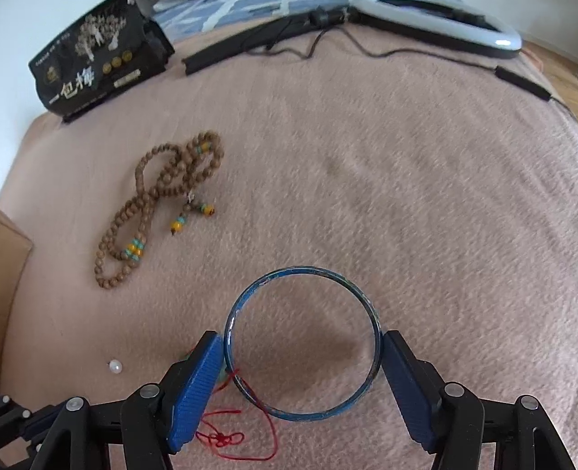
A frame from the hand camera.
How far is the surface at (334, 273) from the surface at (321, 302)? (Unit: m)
My estimate is 0.016 m.

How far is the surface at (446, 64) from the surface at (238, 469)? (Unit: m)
My estimate is 0.367 m.

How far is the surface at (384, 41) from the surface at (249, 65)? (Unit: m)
My estimate is 0.152 m.

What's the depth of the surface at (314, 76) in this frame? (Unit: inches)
About 9.0 in from the camera.

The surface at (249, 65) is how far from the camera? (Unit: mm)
Roughly 262 mm from the viewpoint.

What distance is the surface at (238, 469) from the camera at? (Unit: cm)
Somewhere near 10.2 cm.

